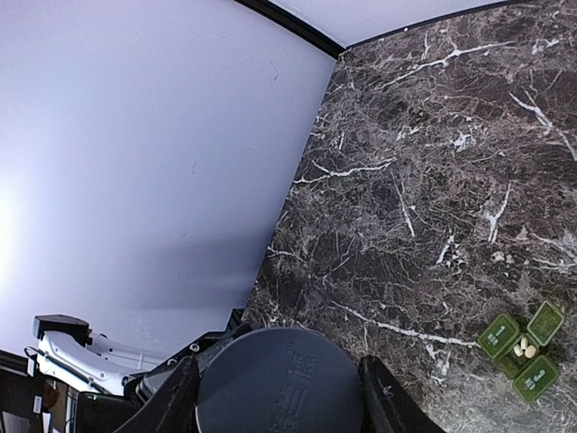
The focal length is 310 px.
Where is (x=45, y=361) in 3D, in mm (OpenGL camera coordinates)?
(-312, -191, -298)

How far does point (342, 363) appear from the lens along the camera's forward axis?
89 millimetres

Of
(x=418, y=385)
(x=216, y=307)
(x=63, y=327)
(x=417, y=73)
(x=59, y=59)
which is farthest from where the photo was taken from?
(x=216, y=307)

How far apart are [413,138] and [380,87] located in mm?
155

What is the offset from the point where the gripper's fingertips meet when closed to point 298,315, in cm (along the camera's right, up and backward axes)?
(3.4, -12.4, -44.4)

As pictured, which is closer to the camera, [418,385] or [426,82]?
[418,385]

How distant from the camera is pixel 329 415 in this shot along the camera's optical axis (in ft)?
0.258

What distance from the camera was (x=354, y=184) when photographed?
513 mm

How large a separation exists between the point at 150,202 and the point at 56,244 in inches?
9.33

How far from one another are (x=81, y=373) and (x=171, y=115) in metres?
0.517

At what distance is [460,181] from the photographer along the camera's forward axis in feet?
1.110

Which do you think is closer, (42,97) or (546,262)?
(546,262)

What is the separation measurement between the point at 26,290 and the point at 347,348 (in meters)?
0.682

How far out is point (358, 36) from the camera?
0.622 m

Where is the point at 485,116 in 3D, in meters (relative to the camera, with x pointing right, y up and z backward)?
(0.263, 0.128, -0.321)

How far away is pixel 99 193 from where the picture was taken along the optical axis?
57.3 centimetres

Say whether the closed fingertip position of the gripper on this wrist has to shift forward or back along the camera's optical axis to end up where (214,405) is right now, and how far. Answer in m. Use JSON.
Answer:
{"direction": "back", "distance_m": 0.017}

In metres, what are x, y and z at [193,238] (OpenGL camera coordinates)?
(-0.196, -0.048, -0.682)

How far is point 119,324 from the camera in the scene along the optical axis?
0.637 metres

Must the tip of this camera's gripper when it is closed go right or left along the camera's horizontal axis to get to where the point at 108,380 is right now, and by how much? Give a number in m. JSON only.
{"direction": "left", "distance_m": 0.196}

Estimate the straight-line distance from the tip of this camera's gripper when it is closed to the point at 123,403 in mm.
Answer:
213

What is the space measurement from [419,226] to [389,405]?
0.349 meters

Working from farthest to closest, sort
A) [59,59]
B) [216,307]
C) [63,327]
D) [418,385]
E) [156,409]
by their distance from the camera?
1. [216,307]
2. [59,59]
3. [63,327]
4. [418,385]
5. [156,409]

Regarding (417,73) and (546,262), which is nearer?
(546,262)

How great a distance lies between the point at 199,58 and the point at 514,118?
606 mm

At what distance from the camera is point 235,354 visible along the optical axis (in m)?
0.087

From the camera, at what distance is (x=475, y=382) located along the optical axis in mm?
245
